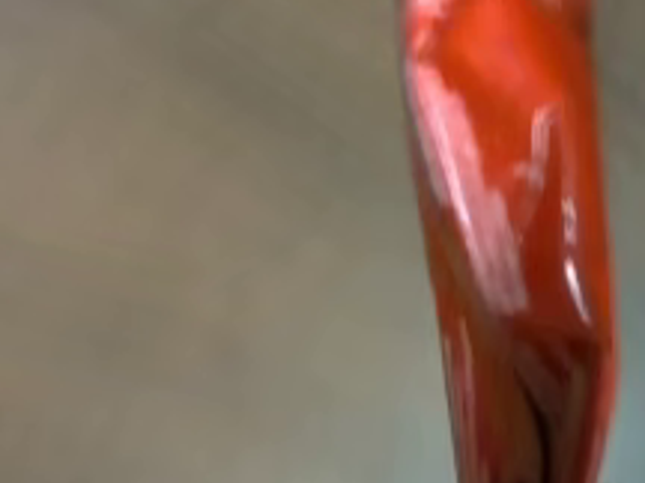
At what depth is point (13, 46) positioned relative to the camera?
19.5cm

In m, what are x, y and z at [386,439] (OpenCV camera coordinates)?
(0.016, 0.046, 0.231)

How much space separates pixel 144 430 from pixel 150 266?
3.5 cm

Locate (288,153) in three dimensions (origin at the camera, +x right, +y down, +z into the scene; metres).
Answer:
(-0.006, -0.019, 0.211)

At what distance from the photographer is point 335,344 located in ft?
0.731

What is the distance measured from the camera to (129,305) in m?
0.211

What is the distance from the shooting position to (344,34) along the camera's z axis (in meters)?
0.207

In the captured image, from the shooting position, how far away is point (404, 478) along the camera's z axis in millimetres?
235

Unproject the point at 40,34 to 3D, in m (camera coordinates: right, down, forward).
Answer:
(-0.051, -0.039, 0.195)

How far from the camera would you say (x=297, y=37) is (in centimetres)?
20.6

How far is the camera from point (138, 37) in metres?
0.199

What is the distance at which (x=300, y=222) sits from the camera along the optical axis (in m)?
0.215

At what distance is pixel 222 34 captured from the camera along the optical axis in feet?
0.664
